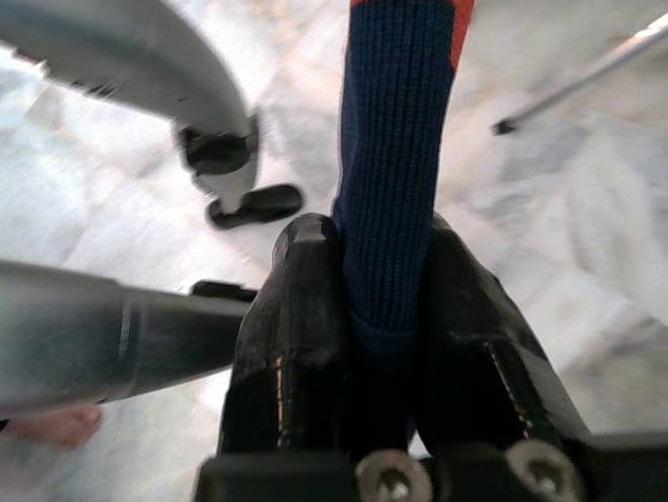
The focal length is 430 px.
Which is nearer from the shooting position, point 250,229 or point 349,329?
point 349,329

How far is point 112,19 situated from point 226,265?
0.535 metres

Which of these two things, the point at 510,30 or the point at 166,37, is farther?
the point at 510,30

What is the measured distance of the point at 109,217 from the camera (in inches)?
34.10

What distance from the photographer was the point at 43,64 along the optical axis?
12.15 inches

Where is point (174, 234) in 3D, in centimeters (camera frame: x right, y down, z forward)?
(-31.4, -3.2, 83.4)

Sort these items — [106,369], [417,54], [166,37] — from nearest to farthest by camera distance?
[417,54], [106,369], [166,37]

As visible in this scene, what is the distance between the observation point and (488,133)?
810 mm

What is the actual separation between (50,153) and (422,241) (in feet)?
3.543

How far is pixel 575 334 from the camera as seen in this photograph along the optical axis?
0.726 metres

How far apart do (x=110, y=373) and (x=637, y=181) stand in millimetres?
907

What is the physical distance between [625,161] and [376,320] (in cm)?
93.7

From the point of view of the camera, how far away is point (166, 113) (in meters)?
0.405

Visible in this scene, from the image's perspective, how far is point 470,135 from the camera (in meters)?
0.811

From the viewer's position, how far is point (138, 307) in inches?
11.50

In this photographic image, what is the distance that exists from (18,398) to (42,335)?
38 mm

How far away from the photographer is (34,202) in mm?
902

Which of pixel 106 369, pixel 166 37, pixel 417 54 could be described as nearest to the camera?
pixel 417 54

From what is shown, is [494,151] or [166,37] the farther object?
[494,151]

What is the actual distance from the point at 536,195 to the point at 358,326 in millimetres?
816

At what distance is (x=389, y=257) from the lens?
6.1 centimetres

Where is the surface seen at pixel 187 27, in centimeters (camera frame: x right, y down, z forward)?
(-13.1, -20.0, 37.6)

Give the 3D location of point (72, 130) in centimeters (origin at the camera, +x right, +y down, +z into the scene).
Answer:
(-56.7, -26.0, 91.4)
